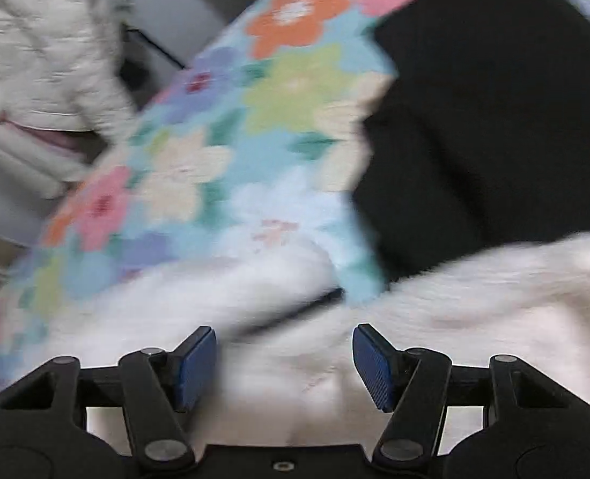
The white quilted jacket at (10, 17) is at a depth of 568 mm.
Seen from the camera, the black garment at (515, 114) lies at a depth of 217 mm.
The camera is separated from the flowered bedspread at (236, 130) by 469 mm.
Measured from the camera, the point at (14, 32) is 595 mm away.
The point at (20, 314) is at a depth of 640 mm.
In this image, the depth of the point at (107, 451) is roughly 52 mm.
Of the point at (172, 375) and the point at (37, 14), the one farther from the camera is the point at (37, 14).
